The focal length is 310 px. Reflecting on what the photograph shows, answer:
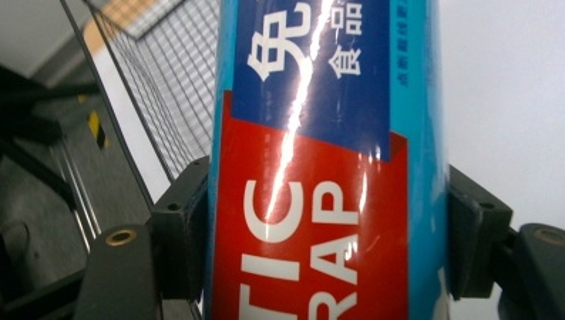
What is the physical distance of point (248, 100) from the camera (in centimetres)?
6.6

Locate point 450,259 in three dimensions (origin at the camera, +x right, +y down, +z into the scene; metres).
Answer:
(0.042, 0.025, 0.076)

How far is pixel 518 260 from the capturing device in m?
0.06

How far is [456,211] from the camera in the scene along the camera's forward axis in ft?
0.24

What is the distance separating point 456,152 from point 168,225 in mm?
240

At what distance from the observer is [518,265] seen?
6.2 centimetres

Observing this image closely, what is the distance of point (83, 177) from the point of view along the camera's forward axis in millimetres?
1191

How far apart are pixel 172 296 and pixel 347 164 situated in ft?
0.18

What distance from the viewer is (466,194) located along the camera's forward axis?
74mm

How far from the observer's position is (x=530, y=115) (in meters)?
0.23

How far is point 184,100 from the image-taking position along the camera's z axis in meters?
0.34

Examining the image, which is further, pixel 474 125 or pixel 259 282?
pixel 474 125

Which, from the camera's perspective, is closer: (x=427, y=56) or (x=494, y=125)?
(x=427, y=56)

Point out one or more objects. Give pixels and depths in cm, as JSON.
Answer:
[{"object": "box", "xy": [323, 162], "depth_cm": 6.1}]

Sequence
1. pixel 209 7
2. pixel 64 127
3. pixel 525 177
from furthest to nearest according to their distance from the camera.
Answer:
pixel 64 127 > pixel 209 7 > pixel 525 177

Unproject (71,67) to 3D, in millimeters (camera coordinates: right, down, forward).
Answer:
(-956, -420, 1389)

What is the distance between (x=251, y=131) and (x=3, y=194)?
69.02 inches

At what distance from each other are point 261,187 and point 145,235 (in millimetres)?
28
